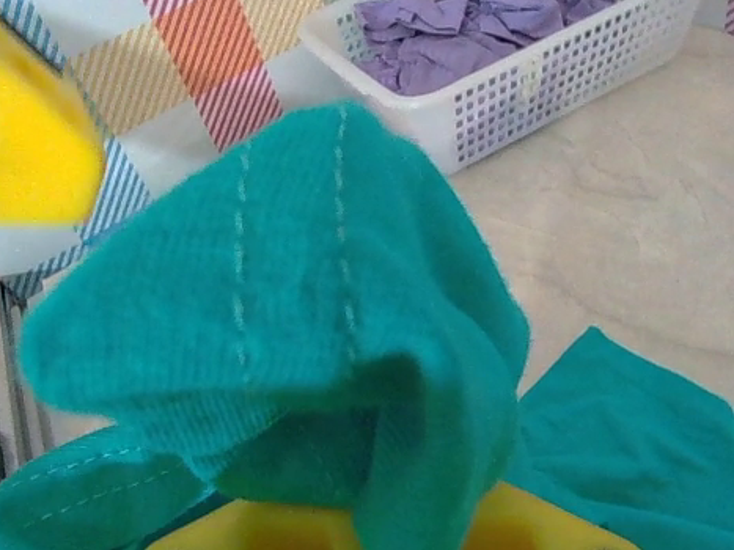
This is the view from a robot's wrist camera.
depth of pixel (572,47)	49.2 cm
pixel (238,530)-pixel (368,2) closer to camera	pixel (238,530)
pixel (2,319) distance to camera	59.2 cm
pixel (462,123) vs pixel (197,227) nearer	pixel (197,227)
pixel (209,426) distance from viewpoint	5.7 cm
est. distance pixel (572,47) to pixel (197,227)	50.7 cm
d(pixel (238,530), pixel (462,123))	46.4 cm
